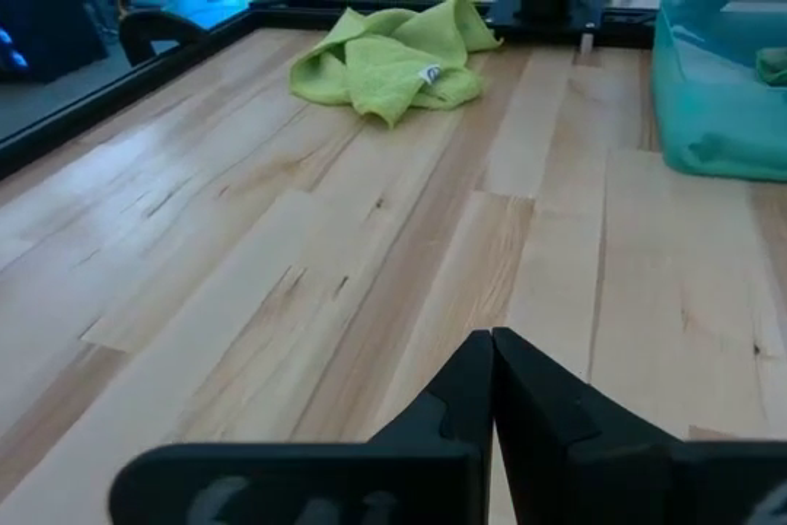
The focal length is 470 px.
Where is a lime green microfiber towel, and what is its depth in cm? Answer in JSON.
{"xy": [386, 64], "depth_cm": 43.9}
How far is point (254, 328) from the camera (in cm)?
24.6
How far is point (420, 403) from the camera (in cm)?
6.9
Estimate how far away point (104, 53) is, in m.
2.874
